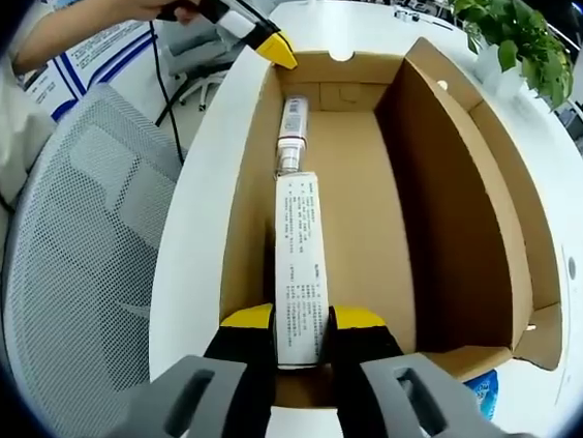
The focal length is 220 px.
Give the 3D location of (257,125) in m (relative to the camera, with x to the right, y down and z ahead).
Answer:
(-0.026, -0.070, 0.153)

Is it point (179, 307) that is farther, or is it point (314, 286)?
point (179, 307)

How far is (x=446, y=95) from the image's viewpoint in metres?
0.172

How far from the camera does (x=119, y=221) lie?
0.193 m

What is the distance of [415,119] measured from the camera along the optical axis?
0.578 ft

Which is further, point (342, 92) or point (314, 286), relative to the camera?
point (342, 92)

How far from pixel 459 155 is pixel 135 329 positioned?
1.186 feet

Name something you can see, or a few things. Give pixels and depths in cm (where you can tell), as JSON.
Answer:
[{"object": "blue packet", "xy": [485, 390]}, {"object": "white tube", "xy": [294, 126], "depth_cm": 21.0}, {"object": "open cardboard shoe box", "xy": [457, 194], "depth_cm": 12.5}, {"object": "grey mesh chair", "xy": [85, 266]}, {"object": "long white printed carton", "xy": [300, 266], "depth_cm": 11.6}, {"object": "potted green plant", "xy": [509, 28]}]

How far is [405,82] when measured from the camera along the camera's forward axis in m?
0.180

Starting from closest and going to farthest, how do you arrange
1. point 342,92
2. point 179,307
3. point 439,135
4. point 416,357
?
point 416,357 → point 439,135 → point 179,307 → point 342,92

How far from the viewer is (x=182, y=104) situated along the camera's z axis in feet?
5.361

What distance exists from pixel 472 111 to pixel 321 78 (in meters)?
0.233

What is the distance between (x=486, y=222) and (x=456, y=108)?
0.166 metres

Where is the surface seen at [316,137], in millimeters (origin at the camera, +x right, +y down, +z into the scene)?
(29, -94, 238)

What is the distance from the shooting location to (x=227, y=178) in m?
0.231

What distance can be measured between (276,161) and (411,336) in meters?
0.199

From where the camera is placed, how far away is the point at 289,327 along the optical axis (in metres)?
0.101

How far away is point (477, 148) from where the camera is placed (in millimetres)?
128
